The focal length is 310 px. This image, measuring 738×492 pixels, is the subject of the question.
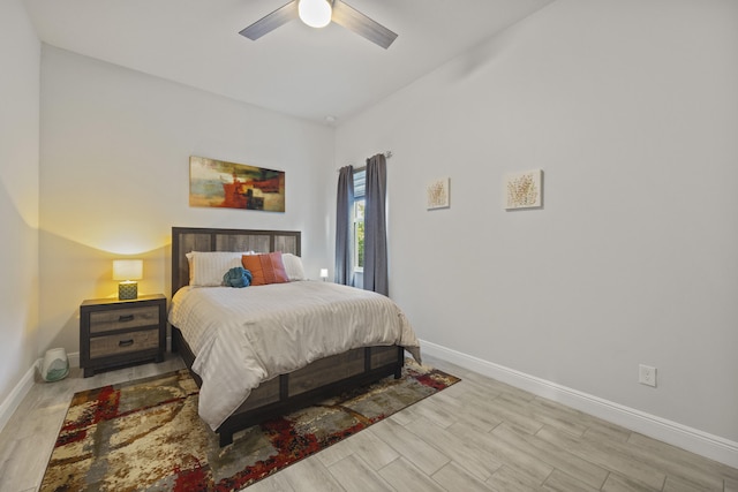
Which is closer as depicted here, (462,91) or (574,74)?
(574,74)

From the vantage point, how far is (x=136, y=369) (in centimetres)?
287

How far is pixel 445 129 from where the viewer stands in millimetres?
3168

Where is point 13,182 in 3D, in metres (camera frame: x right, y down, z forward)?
(-2.49, -0.44, 2.19)

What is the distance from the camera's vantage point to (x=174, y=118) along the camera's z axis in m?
3.51

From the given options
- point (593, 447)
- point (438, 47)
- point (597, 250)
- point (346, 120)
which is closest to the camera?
point (593, 447)

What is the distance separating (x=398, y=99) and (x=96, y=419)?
154 inches

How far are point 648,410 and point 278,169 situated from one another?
14.2 ft

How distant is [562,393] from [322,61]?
3.55 meters

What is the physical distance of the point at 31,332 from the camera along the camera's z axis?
264cm

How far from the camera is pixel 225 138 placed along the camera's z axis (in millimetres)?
3852

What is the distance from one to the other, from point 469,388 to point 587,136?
2075mm

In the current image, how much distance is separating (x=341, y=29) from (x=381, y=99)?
4.42ft

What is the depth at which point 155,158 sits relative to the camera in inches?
134

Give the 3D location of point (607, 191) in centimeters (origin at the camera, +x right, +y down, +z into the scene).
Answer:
(160, -36, 210)

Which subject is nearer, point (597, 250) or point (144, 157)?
point (597, 250)

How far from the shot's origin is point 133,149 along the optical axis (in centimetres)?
326

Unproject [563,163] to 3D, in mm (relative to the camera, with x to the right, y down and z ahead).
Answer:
(1437, -614, 2314)

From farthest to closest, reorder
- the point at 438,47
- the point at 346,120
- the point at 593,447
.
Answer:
the point at 346,120 → the point at 438,47 → the point at 593,447

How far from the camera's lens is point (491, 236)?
2.76m

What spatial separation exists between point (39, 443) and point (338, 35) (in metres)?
3.47

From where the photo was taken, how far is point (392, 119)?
149 inches

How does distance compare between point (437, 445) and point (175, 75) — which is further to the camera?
point (175, 75)
